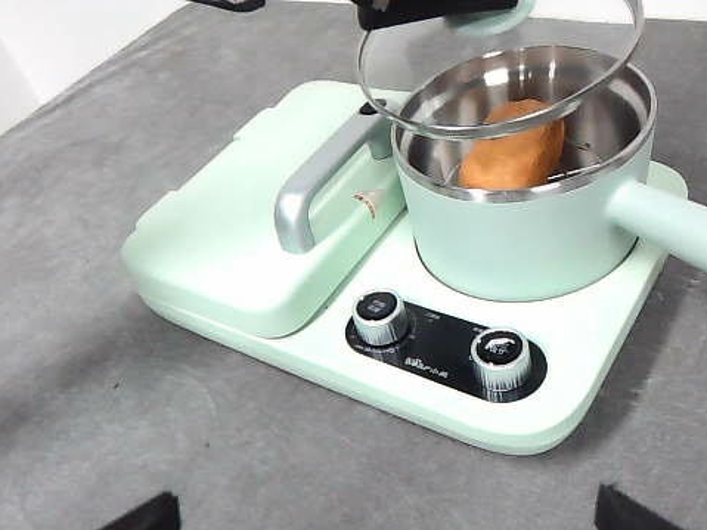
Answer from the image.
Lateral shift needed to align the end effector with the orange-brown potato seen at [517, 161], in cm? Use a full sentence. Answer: In the left-right direction, the orange-brown potato seen at [517, 161] is displaced from the claw by 7.7 centimeters to the right.
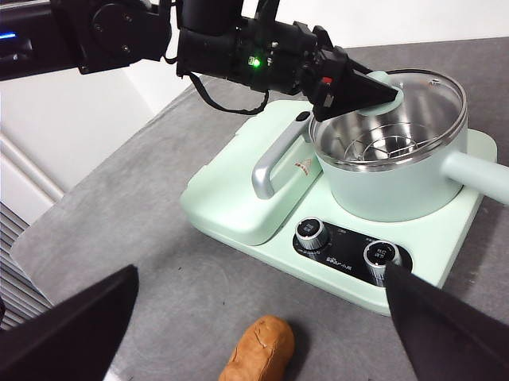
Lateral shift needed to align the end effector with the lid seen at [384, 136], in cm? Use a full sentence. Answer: In the left-right direction, the lid seen at [384, 136] is displaced from the claw by 13.8 centimeters to the right.
